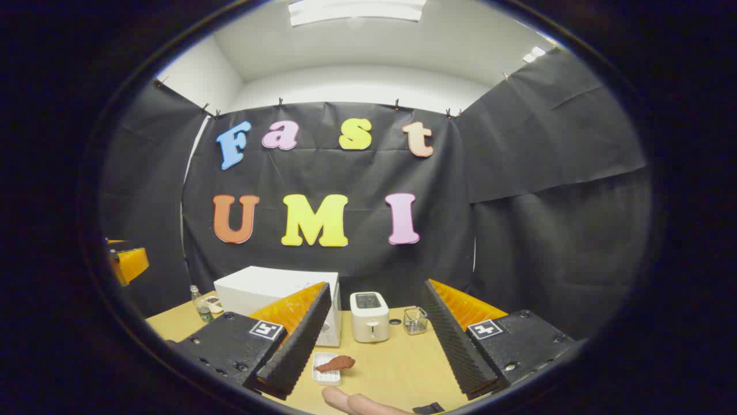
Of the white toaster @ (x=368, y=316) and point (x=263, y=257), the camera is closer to the white toaster @ (x=368, y=316).
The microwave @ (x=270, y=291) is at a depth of 46 centimeters.
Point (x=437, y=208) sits 100 centimeters from the camera.
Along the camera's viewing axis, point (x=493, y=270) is 74 centimeters out.
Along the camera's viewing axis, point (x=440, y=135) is 107 centimeters out.
